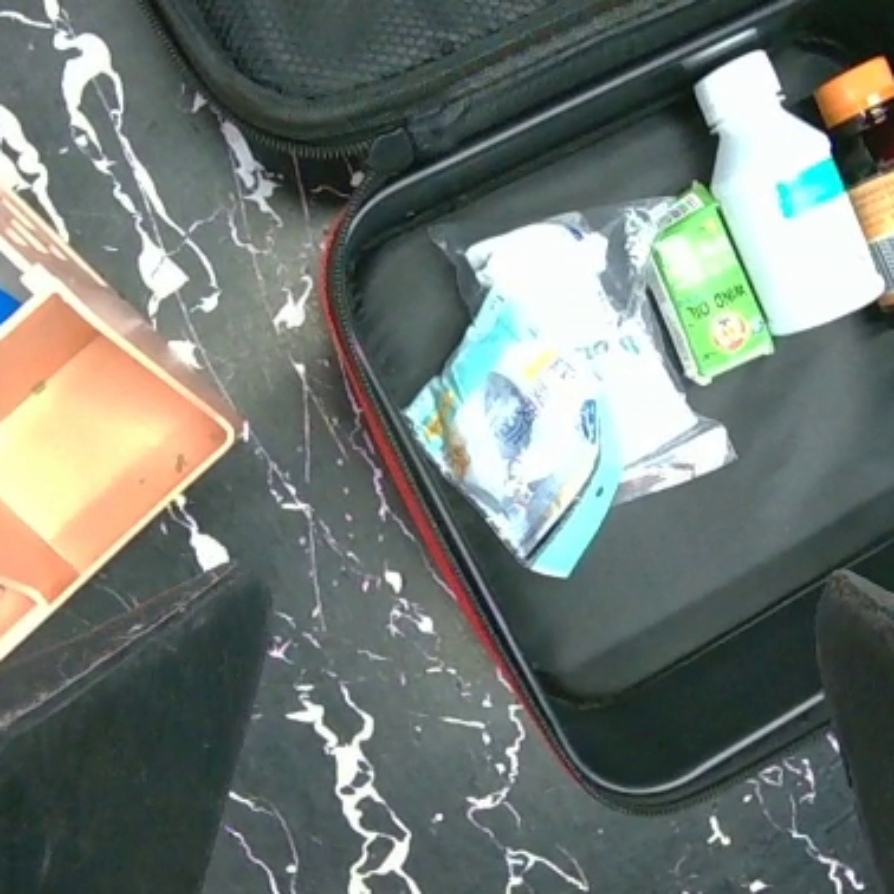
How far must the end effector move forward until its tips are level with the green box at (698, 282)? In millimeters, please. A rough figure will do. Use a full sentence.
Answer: Measured along the approach axis, the fingertips are short of the green box by 193 millimetres.
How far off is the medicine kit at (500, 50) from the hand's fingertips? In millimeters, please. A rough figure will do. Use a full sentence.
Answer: The gap from the gripper tips to the medicine kit at (500, 50) is around 172 millimetres.
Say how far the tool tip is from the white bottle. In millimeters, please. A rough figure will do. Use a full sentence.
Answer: Measured from the fingertips, the white bottle is 233 millimetres away.
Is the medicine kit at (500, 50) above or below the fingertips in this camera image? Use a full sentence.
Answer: In the camera image, the medicine kit at (500, 50) is above the fingertips.
